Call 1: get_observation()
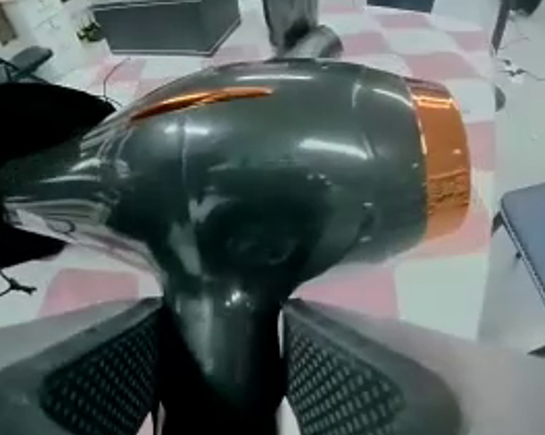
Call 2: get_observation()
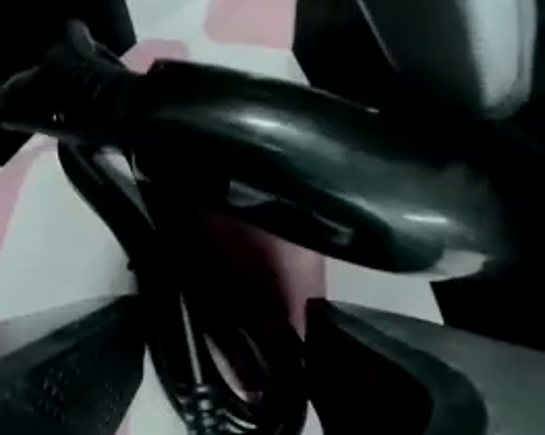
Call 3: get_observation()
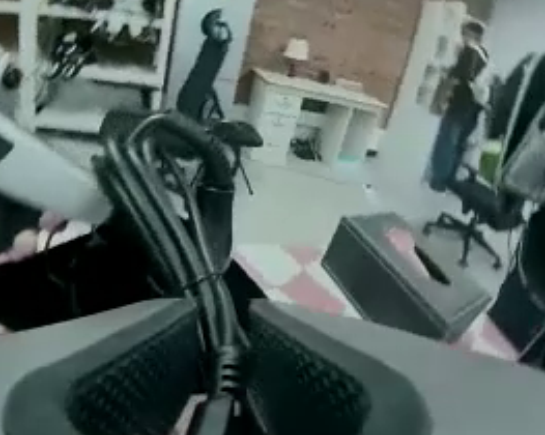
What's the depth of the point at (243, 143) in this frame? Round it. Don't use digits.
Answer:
two hundred six centimetres
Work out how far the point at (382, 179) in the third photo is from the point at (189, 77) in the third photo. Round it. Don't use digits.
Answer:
two hundred thirty-six centimetres
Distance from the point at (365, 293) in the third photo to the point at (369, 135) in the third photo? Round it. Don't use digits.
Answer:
two hundred ninety-one centimetres
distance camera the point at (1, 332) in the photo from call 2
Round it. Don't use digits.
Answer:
five centimetres
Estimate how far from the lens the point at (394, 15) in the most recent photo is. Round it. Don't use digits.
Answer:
two hundred eighty-six centimetres
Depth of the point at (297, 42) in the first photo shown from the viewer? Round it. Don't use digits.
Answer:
thirty-six centimetres
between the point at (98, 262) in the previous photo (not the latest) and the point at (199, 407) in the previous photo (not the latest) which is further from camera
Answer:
the point at (98, 262) in the previous photo (not the latest)
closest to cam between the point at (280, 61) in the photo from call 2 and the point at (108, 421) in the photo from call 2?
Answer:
the point at (108, 421) in the photo from call 2
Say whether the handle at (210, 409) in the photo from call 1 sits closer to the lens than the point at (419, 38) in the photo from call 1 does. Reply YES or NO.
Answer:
YES
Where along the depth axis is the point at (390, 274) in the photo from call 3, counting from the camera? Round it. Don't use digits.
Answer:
forty centimetres
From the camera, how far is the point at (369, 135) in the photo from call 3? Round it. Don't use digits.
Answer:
three hundred six centimetres
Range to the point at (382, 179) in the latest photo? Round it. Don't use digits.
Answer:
three hundred twenty-four centimetres
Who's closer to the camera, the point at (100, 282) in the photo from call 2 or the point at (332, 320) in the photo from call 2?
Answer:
the point at (332, 320) in the photo from call 2
